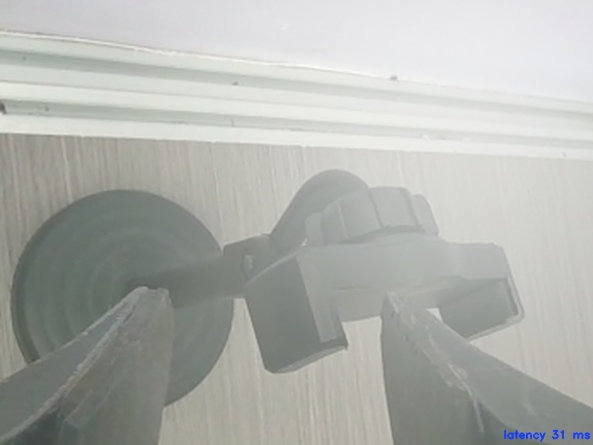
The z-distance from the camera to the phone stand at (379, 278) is 15 centimetres.
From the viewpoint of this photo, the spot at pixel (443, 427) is 9 centimetres away.
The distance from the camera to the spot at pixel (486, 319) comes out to 18 centimetres.
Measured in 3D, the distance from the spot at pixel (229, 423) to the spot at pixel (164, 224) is 11 centimetres.
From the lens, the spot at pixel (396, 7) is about 42 centimetres away.
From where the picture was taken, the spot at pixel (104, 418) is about 9 centimetres away.
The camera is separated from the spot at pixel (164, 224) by 34 centimetres.
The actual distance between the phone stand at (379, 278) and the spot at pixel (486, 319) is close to 5 centimetres.
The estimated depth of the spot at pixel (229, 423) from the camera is 36 centimetres.
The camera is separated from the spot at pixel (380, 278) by 15 centimetres.
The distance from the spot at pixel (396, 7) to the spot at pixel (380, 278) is 31 centimetres.
